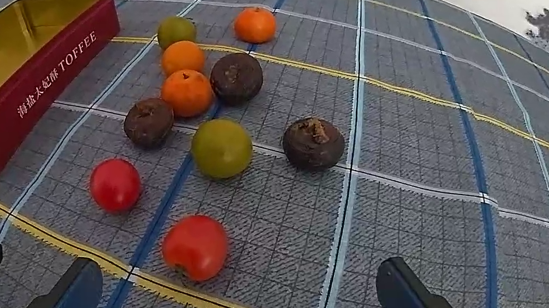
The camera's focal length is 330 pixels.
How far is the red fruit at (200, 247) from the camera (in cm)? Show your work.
Real size ≈ 3.1 cm
Endpoints: (170, 229), (224, 262)
Size in the image = √((224 − 170)² + (262 − 229)²) = 63 px
Depth = focal length × real size ÷ size in the image = 330 × 3.1 ÷ 63 = 16.2 cm
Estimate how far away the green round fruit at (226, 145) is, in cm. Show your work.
Real size ≈ 3.5 cm
Endpoints: (193, 158), (249, 137)
Size in the image = √((249 − 193)² + (158 − 137)²) = 60 px
Depth = focal length × real size ÷ size in the image = 330 × 3.5 ÷ 60 = 19.2 cm
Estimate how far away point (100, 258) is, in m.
0.167
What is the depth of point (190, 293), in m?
0.157
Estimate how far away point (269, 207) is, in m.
0.191
